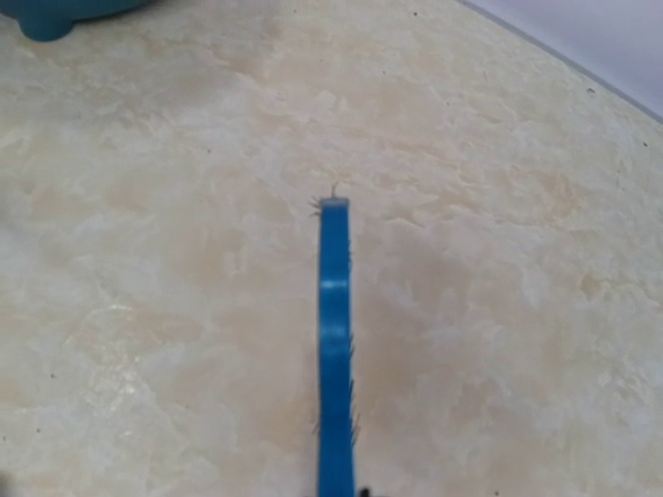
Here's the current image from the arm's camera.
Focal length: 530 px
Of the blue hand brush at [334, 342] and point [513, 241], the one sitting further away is point [513, 241].
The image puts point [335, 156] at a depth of 0.33 metres.
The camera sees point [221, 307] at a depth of 0.26 metres.
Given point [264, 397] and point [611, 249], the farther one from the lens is point [611, 249].
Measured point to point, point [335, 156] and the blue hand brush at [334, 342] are 0.22 metres apart.
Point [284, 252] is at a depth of 0.29 metres.
